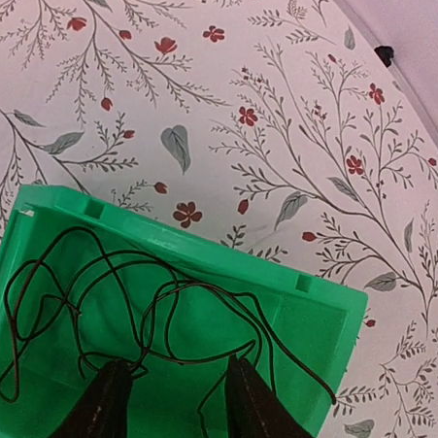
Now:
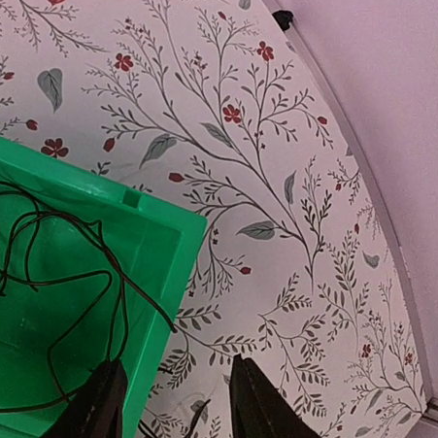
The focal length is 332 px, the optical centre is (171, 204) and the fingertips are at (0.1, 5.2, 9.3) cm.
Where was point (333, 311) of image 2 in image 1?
out of view
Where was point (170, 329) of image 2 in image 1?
[331, 402]
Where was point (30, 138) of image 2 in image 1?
[160, 202]
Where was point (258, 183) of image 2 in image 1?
[382, 234]
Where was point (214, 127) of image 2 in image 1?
[340, 181]
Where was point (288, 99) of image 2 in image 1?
[402, 143]
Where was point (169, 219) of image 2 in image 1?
[337, 300]
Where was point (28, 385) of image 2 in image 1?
out of view
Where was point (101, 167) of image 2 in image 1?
[237, 231]
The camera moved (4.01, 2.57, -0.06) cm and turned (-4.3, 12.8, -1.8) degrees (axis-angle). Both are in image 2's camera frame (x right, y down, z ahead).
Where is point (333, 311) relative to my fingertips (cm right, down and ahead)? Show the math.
In image 1: out of view, so can't triangulate
Depth by eye ≈ 25.6 cm
Right of the camera ≈ 14.2 cm
Down from the camera ≈ 9.3 cm
From the fingertips = (right, down, depth) - fingertips = (14.2, 9.3, 25.6) - (0.1, 5.2, 9.3) = (14.1, 4.1, 16.3) cm
Is that point where the fingertips would close? no
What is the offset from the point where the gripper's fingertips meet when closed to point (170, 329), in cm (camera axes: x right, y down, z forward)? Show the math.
In image 1: (331, 402)
Lens distortion: too large to triangulate
Depth by eye ≈ 13.5 cm
Right of the camera ≈ 0.0 cm
Down from the camera ≈ 5.4 cm
From the fingertips = (right, down, depth) - fingertips = (0.0, 5.4, 13.5) - (0.1, 5.2, 9.3) = (-0.1, 0.2, 4.2) cm
Is that point where the fingertips would close? no
